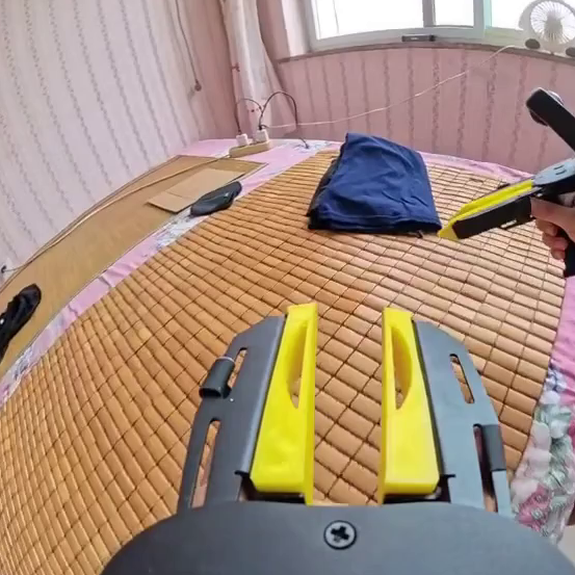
Q: Estimate depth: pixel (x=552, y=411). [millimeters] Use a full sentence.
A: The picture puts pixel (x=552, y=411) at a depth of 235 millimeters.
Q: Camera-to-pixel (x=187, y=407) range? [millimeters] Use a full sentence.
A: The z-distance from the camera to pixel (x=187, y=407) is 402 millimeters.
Q: Say which is more distant from the camera: pixel (x=567, y=430) or pixel (x=350, y=335). Use a full sentence.
A: Of pixel (x=567, y=430) and pixel (x=350, y=335), the camera is farther from pixel (x=350, y=335).
Q: Determine whether pixel (x=154, y=246) is positioned farther from the camera than pixel (x=492, y=161).
A: nope
Q: Where along the depth axis is pixel (x=345, y=497), counting from the camera? [millimeters] Use a full sentence.
A: In camera coordinates, pixel (x=345, y=497) has a depth of 259 millimeters.
Q: How far is it from pixel (x=567, y=430) over to pixel (x=345, y=497)? [millimeters] Use a full sentence.
A: Measured point to point, pixel (x=567, y=430) and pixel (x=345, y=497) are 283 millimeters apart.
